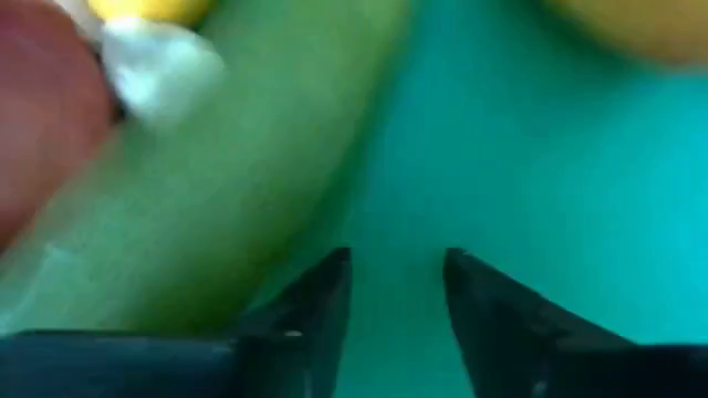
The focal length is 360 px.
1. Could you tell me how far apart the spot at pixel (83, 88) and the spot at pixel (575, 37) really are? (in centimetres) A rough figure will do. Spell it out.
Sixteen centimetres.
2. Which one is less deep in the scene, the spot at pixel (83, 88) or the spot at pixel (575, 37)?
The spot at pixel (83, 88).
3. Tell me how far it is between the spot at pixel (117, 21) and the spot at pixel (477, 236). (in centimetres) A rough figure will do. Spell it out.
Thirteen centimetres.
4. Is the spot at pixel (404, 362) out past 8 centimetres from the camera? Write 1 for yes and 0 for no.
1
5. Estimate how far from the lens the spot at pixel (477, 236) is. (in centimetres) A rough figure will do. Spell it out.
Twelve centimetres.
6. How far away does the spot at pixel (117, 21) sit from the point where this was shot? (in centimetres) A rough figure will do. Spell it out.
Ten centimetres.
7. distance camera the spot at pixel (129, 121)
(in centimetres) A rough figure will do. Spell it out.
Ten centimetres.
8. Work out how far the spot at pixel (108, 188) is from the camera's viewpoint. (in centimetres) A rough figure will do. Spell it out.
Nine centimetres.
